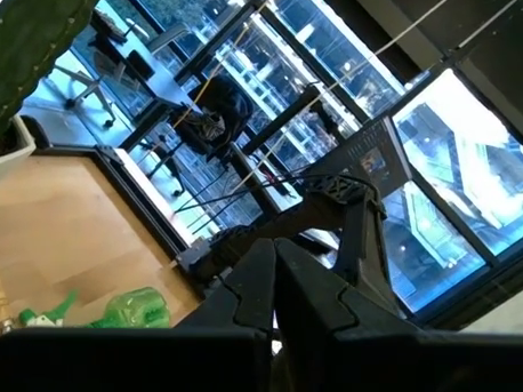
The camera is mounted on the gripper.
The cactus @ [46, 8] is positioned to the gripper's left.
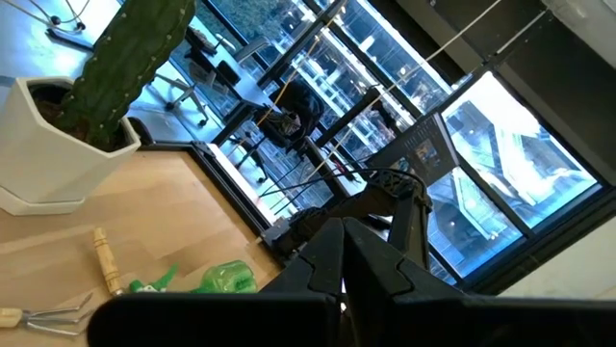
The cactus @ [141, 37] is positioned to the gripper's left.
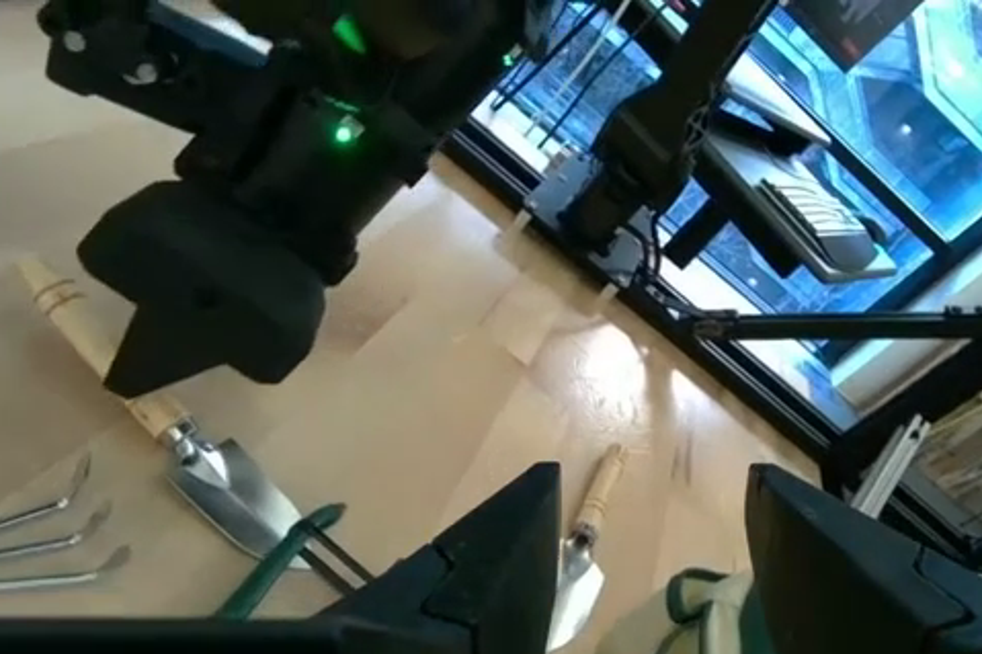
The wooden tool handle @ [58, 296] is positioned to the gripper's left.
